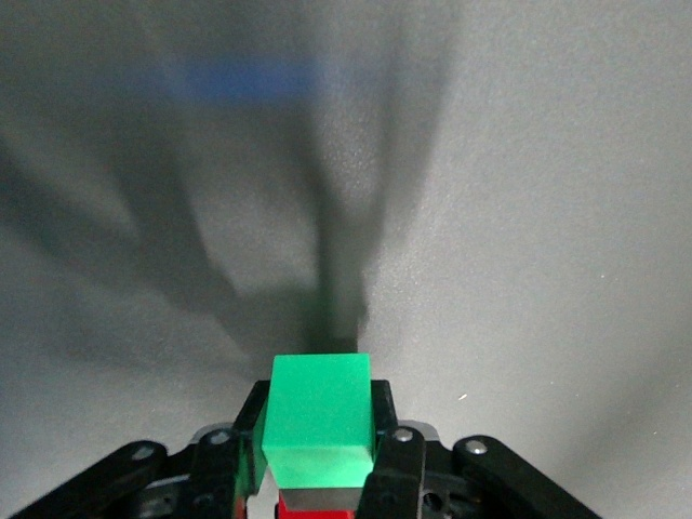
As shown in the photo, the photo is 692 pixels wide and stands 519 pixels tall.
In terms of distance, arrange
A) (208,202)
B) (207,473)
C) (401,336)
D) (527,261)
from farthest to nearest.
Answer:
(401,336)
(527,261)
(208,202)
(207,473)

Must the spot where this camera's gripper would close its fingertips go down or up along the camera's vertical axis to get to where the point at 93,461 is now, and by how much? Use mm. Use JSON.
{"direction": "down", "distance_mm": 39}

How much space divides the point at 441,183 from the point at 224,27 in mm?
72

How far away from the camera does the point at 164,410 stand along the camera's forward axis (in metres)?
0.192

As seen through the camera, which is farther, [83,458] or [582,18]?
[83,458]

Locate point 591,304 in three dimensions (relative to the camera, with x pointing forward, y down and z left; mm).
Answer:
(175, 17, -102)

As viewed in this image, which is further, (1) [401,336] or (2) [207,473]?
(1) [401,336]

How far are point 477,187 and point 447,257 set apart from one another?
2.9 cm

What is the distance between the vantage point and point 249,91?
0.343ft

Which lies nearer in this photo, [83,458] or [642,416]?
[83,458]

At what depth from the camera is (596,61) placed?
109mm

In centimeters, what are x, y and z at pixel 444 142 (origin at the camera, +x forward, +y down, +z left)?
(11.9, -3.5, -2.7)

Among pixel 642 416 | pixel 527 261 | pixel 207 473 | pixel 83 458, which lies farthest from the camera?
pixel 642 416

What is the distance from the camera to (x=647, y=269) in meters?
0.165

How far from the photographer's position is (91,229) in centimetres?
12.6

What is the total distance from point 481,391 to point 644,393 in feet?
0.327

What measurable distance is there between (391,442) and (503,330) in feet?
0.287

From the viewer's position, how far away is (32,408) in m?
0.180

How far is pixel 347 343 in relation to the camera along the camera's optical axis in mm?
174

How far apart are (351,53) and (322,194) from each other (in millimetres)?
40

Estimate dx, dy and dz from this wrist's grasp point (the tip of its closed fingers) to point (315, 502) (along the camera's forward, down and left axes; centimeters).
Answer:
(-1.5, 2.3, 0.2)

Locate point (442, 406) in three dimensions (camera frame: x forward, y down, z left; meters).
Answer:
(0.215, 0.073, -0.048)

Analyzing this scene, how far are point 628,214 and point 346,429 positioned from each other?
0.121 metres

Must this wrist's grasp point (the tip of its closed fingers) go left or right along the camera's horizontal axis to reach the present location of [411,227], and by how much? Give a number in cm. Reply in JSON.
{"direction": "right", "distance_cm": 3.1}

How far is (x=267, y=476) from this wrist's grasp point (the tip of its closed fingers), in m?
0.099

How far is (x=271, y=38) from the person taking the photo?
0.097 meters

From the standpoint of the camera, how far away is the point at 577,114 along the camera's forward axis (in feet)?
0.387
